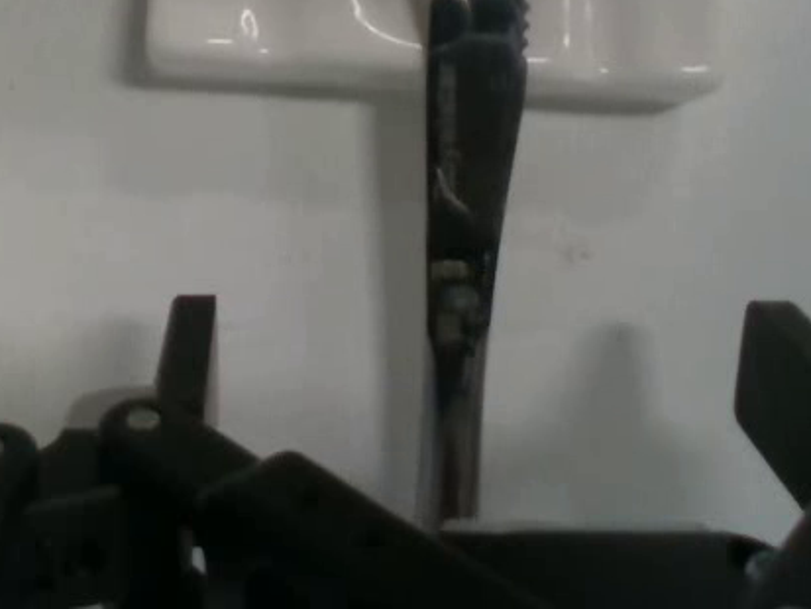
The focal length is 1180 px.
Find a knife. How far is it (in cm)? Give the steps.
Location: (476, 57)
Edge pixels: (426, 94), (522, 96)
Size in pixels = sqrt((522 - 426)^2 + (96 - 94)^2) = 96 px
Actual size: about 1.7 cm
Distance from the camera = focal length * actual size / size in pixels = 1180 * 1.7 / 96 = 20.9 cm
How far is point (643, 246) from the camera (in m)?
0.229
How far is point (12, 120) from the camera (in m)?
0.227
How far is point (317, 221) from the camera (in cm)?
22.8
